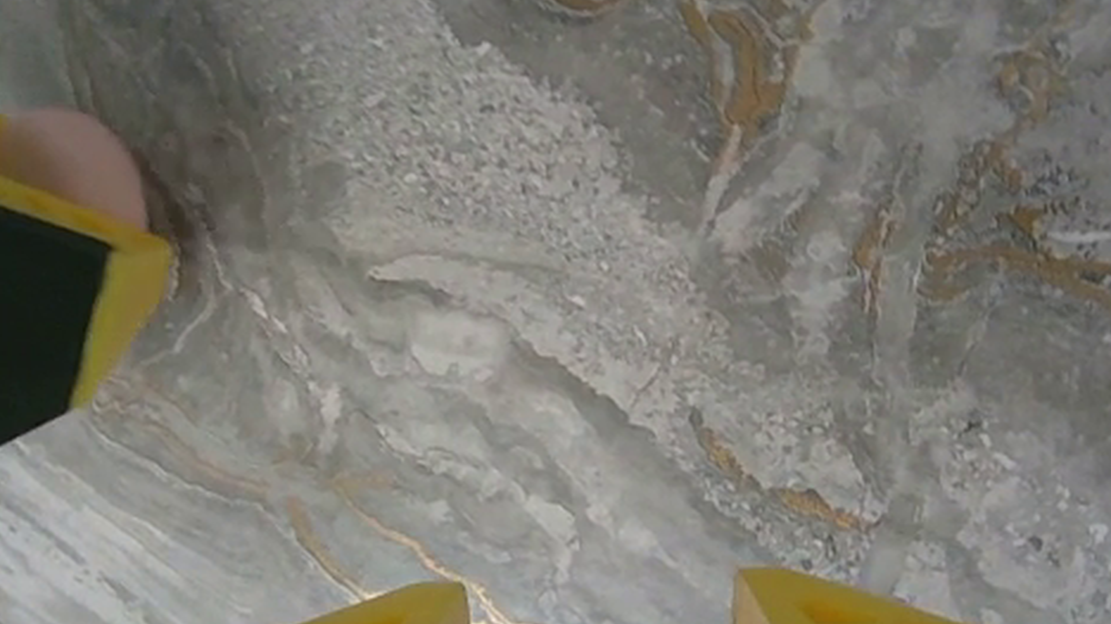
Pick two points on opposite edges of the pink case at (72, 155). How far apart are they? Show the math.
Real span ≈ 3.4 cm
Opposite edges: (2, 126), (142, 184)
Apparent span = √((142 - 2)² + (184 - 126)²) = 152 px
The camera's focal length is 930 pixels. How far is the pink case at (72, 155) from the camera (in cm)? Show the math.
Distance = focal length · real span / apparent span = 930 · 3.4 / 152 = 20.8 cm
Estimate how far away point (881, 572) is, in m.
0.172
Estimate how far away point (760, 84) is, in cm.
17.8
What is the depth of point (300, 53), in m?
0.219
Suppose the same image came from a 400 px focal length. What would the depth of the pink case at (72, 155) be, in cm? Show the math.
Distance = focal length · real span / apparent span = 400 · 3.4 / 152 = 8.9 cm
